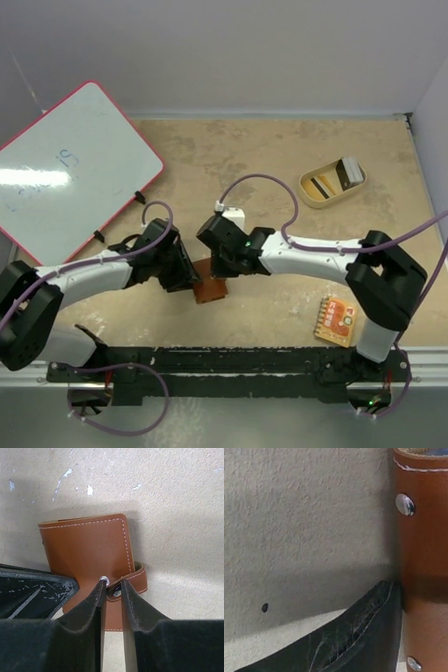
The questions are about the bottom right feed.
camera to the spot at pixel (x=361, y=665) distance pls
Answer in metres. Number only. 0.092
What's the depth of the spot at pixel (x=269, y=512) in this frame in metres? Number only. 0.120
Is distance camera to the spot at pixel (x=405, y=558) smaller than 0.3 metres? Yep.
What's the camera depth reading for the spot at pixel (x=428, y=457) in metres? Number only. 0.107
Camera distance of the spot at pixel (x=435, y=530) in metres? Number only. 0.122
what depth is the spot at pixel (x=284, y=584) at
Answer in metres. Number only. 0.137
